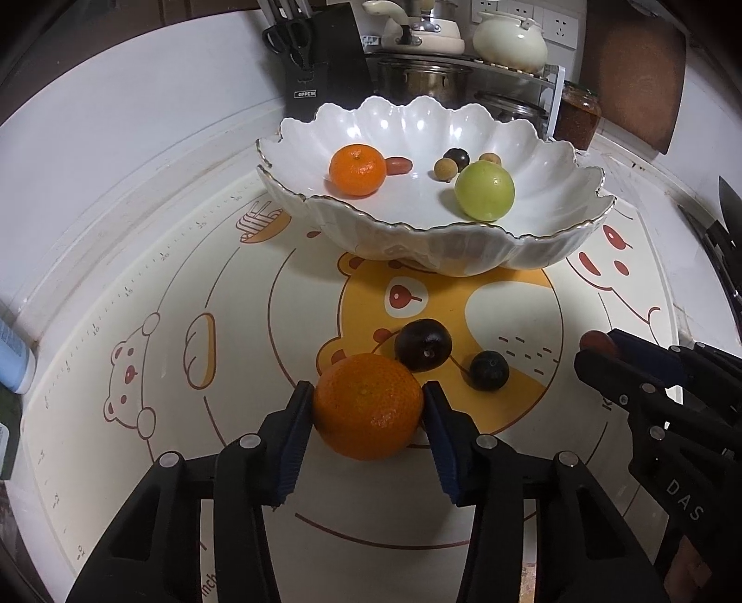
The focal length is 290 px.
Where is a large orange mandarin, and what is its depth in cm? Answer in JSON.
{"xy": [367, 411], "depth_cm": 9.7}
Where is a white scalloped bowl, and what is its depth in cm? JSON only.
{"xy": [426, 237], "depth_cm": 11.4}
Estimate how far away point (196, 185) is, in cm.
30.1
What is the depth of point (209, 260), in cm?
20.4
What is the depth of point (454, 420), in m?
0.09
